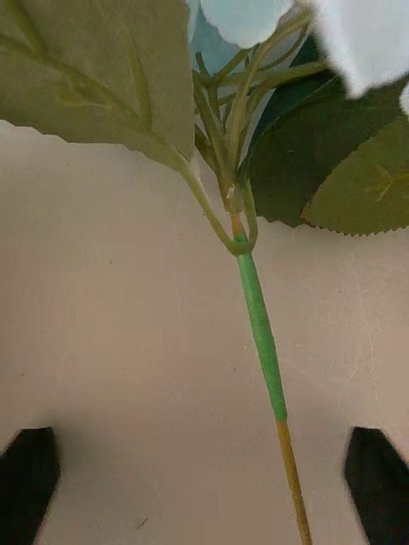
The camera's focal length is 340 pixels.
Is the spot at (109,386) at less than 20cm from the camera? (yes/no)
Yes
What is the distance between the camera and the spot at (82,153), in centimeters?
11.6
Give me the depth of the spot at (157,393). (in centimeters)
11.2
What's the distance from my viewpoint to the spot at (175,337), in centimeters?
11.4
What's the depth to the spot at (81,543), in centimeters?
10.4
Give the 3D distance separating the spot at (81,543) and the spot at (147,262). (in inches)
3.6
